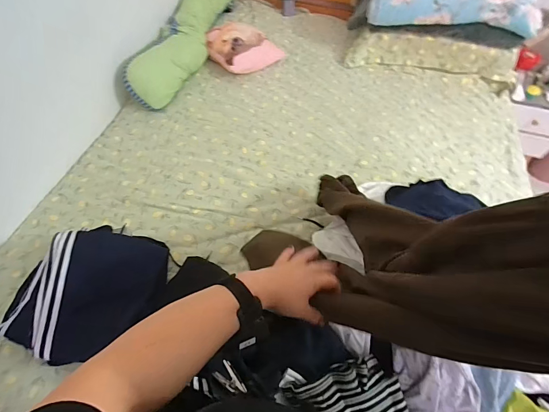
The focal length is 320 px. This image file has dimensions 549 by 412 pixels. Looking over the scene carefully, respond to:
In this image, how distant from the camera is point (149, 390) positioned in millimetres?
292

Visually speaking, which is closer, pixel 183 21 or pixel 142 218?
pixel 142 218

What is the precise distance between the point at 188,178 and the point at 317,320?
67.3 cm

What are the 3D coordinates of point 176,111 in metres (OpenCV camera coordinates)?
(-0.363, -0.347, 1.155)

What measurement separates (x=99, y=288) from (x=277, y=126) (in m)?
0.77

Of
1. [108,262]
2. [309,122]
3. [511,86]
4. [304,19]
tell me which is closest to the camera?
[108,262]

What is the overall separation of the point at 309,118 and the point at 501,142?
65.6 cm

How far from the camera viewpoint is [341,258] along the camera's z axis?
0.77 m

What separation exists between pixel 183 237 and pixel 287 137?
1.671ft

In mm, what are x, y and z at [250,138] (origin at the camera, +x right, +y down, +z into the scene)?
(-85, -233, 1114)

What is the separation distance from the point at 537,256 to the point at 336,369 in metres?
0.48

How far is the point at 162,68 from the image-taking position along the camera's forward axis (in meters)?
1.14

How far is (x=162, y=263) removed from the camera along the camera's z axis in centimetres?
73.4

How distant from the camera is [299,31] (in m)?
1.48

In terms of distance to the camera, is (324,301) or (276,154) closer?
(324,301)

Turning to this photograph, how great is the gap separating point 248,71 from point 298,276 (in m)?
1.06

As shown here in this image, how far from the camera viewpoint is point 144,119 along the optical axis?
1.13 meters

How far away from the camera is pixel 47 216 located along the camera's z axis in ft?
2.88

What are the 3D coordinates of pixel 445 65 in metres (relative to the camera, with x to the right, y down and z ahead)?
(0.676, -0.559, 1.341)

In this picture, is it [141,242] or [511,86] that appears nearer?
[141,242]

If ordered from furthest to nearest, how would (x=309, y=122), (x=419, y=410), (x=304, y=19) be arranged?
(x=304, y=19), (x=309, y=122), (x=419, y=410)

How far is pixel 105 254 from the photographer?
2.326 feet

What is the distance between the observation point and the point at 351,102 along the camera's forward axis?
4.156 feet
